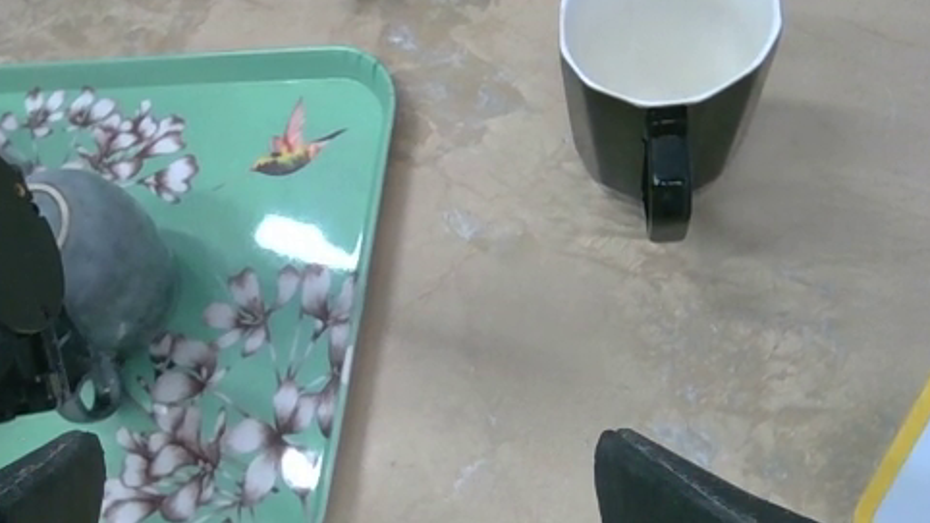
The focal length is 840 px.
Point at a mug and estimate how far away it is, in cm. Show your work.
Location: (668, 12)
Endpoints: (559, 38), (751, 110)
Size in pixels = sqrt((751 - 559)^2 + (110 - 38)^2) = 205 px
Physical size: about 8.0 cm
Distance from the camera = focal length * physical size / size in pixels = 840 * 8.0 / 205 = 32.8 cm
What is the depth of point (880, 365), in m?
0.36
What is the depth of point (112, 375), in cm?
45.3
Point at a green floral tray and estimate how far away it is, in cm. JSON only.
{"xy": [242, 137], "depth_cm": 50.1}
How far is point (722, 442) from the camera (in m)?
0.38
